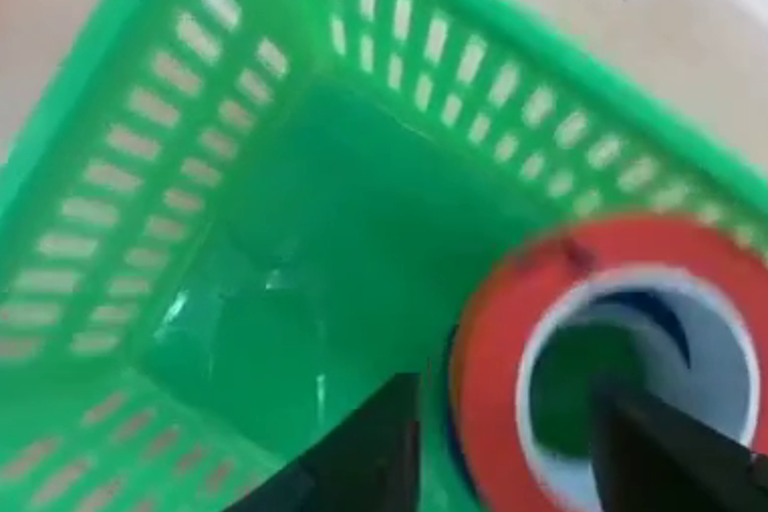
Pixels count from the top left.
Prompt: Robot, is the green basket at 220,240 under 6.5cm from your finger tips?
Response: No

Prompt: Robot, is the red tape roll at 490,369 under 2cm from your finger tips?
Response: Yes

